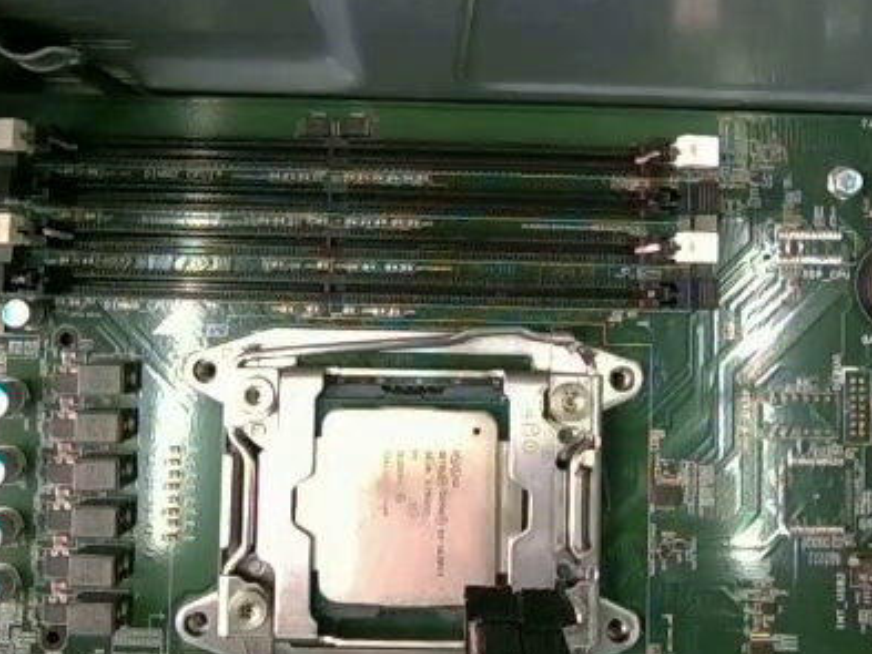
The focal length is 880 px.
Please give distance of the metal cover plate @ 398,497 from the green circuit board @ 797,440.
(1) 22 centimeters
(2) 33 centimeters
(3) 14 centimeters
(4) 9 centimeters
(4)
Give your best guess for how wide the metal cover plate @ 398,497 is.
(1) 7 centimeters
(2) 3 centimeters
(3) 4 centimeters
(3)
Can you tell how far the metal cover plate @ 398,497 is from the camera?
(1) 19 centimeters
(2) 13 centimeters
(1)
